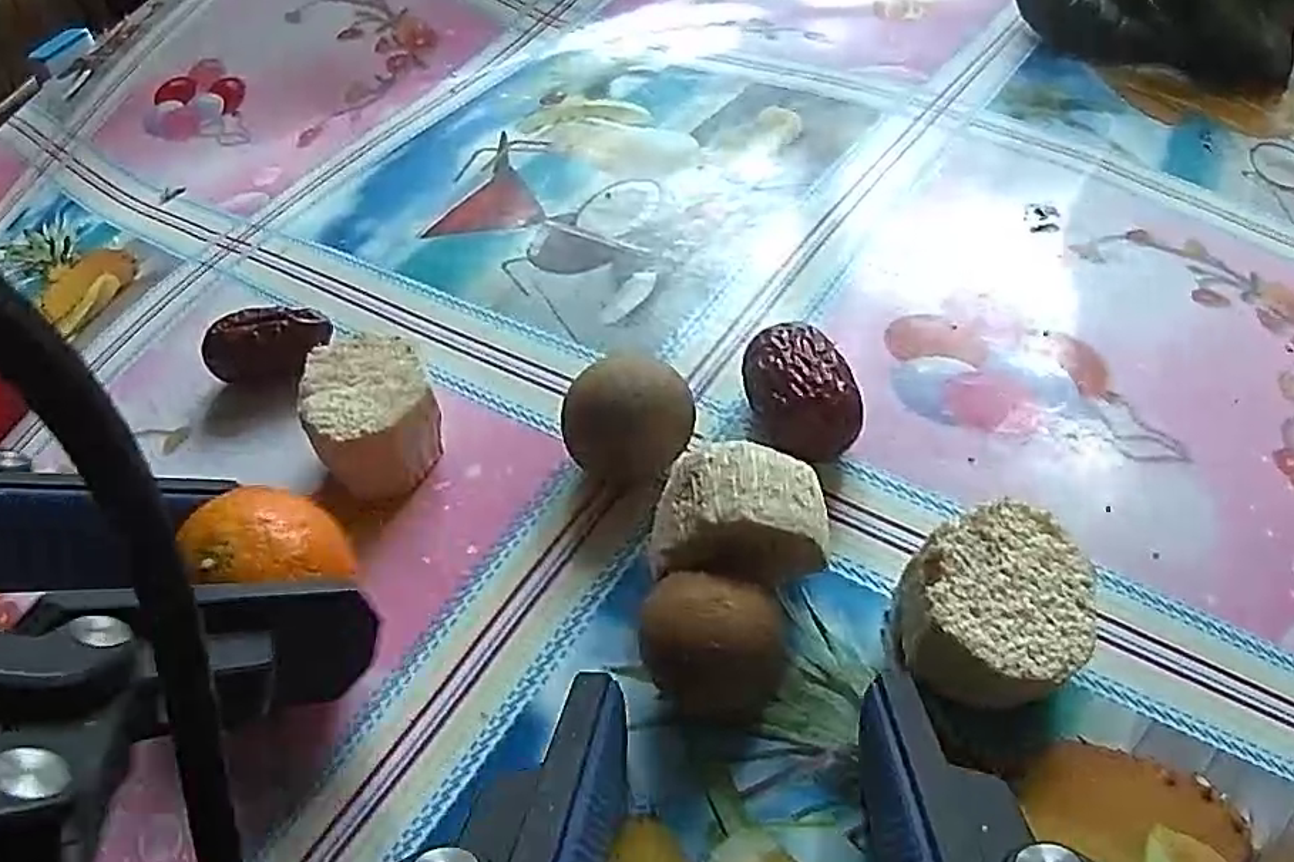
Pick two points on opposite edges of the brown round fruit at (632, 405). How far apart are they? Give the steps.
True size ≈ 2.2 cm
Endpoints: (598, 475), (655, 361)
Size in the image = √((655 − 598)² + (475 − 361)²) = 127 px
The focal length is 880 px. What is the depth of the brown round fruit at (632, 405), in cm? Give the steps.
Distance = focal length × true size ÷ size in the image = 880 × 2.2 ÷ 127 = 15.2 cm
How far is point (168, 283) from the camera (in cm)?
20.9
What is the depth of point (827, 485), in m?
0.16
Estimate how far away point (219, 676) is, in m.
0.10
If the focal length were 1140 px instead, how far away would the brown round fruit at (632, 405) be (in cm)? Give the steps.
Distance = focal length × true size ÷ size in the image = 1140 × 2.2 ÷ 127 = 19.7 cm
